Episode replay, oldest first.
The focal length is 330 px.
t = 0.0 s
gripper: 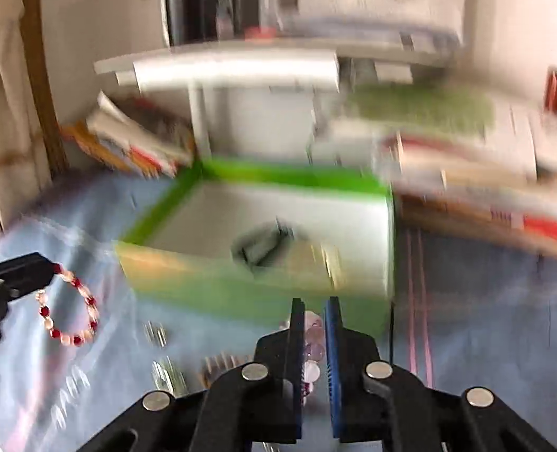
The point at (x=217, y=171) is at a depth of 18.2 inches.
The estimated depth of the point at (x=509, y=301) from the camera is 11.0 inches.
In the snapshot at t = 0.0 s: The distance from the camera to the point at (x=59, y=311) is 12.8 inches.
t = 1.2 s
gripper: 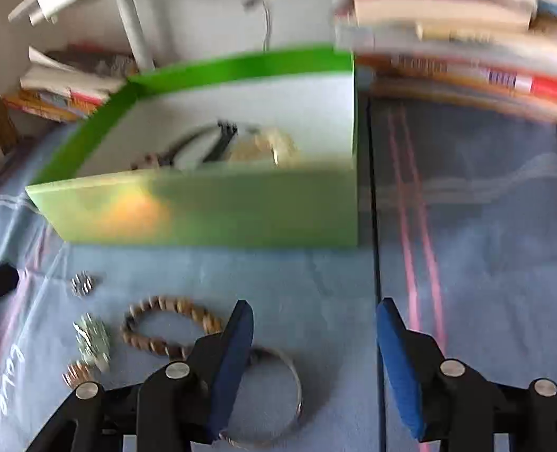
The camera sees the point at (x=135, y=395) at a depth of 2.9 inches.
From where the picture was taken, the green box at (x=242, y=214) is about 7.8 inches away.
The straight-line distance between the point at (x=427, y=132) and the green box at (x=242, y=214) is 7.6 inches.
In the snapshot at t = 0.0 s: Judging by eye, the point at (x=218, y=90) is 24.7 inches from the camera.
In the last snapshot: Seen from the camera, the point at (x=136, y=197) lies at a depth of 7.9 inches.
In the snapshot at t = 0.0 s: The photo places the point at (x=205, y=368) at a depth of 10.7 inches.
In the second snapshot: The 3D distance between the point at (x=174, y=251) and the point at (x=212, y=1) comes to 18.1 inches.
